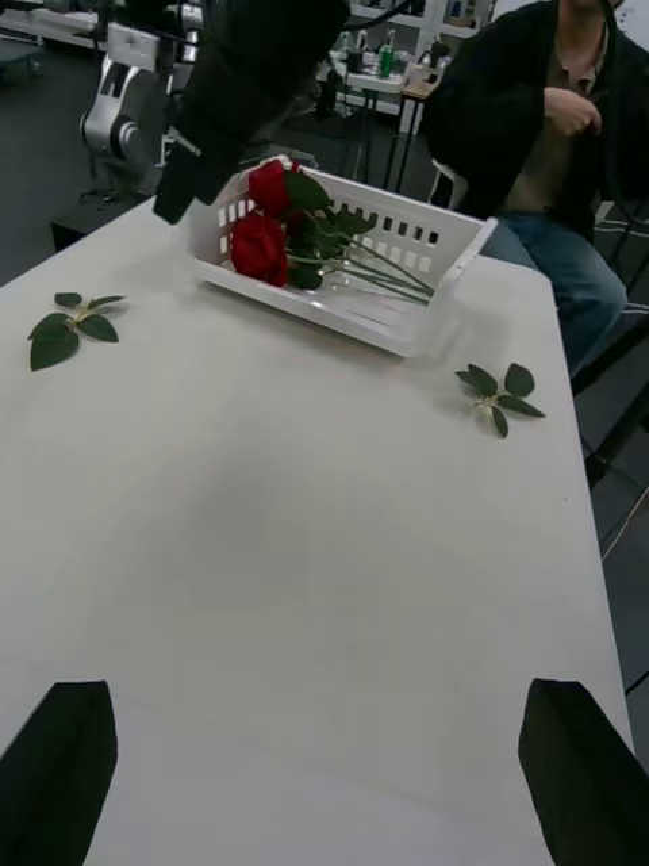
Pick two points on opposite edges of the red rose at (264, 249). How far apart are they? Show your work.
Physical size ≈ 7.6 cm
Edge pixels: (231, 249), (285, 249)
Size in the image = 285 − 231 = 54 px
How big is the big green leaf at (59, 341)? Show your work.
Physical size ≈ 5.2 cm
Edge pixels: (31, 351), (78, 336)
Size in the image = √((78 − 31)² + (351 − 336)²) = 49 px
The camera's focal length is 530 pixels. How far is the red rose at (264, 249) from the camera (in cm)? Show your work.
Distance = focal length × physical size / size in the image = 530 × 7.6 / 54 = 74.6 cm
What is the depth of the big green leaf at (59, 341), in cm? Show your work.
Distance = focal length × physical size / size in the image = 530 × 5.2 / 49 = 56.2 cm
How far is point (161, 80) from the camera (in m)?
1.883
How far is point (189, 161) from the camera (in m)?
0.396
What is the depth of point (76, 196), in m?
2.812
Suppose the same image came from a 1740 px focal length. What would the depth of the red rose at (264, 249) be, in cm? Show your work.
Distance = focal length × physical size / size in the image = 1740 × 7.6 / 54 = 244.9 cm
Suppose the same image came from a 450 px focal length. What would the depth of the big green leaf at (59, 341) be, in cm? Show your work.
Distance = focal length × physical size / size in the image = 450 × 5.2 / 49 = 47.8 cm
